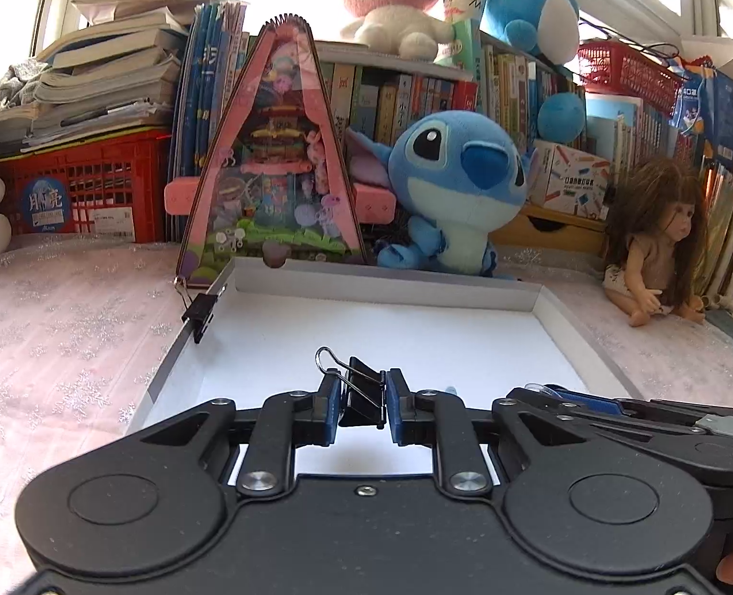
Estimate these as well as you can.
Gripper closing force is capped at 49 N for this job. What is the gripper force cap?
49 N
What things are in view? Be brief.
Grippers, binder clips, white tray, plush toys, doll, books, red baskets
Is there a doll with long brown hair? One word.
Yes
Compare the depth of the shared white tray at (551, 301) and the black binder clip at (364, 392). Which is farther? Tell me briefly.
The farther one is the shared white tray.
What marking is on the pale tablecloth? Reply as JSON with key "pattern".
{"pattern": "silvery snowflake-like shapes"}
